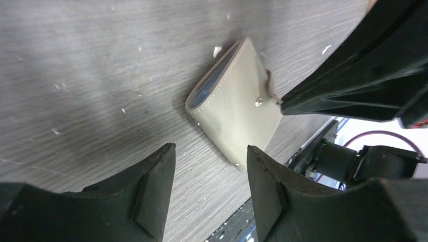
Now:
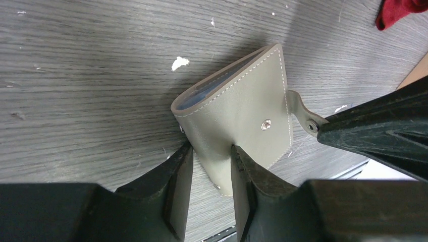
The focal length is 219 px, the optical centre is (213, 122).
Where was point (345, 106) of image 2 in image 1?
[329, 47]
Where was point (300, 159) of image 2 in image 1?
hidden
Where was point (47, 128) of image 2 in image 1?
[159, 118]
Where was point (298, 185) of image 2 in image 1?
[313, 124]
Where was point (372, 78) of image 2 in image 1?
[341, 17]
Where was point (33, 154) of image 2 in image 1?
[155, 137]
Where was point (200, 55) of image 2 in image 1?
[226, 41]
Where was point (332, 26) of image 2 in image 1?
out of view
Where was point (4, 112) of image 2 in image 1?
[140, 113]
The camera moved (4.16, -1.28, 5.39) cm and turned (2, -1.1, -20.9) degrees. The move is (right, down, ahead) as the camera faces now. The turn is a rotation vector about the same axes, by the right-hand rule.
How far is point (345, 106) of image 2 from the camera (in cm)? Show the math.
In image 1: (329, 47)
Lens distortion: small
Without the rotation = (329, 47) rotated by (-2, 1.1, 20.9) degrees = (351, 101)
Disparity in x = 351 - 345 = 6 px, too small to triangulate
Depth by eye: about 27.4 cm
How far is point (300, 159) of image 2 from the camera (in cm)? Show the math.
In image 1: hidden, so can't triangulate
Depth by eye: about 27.6 cm
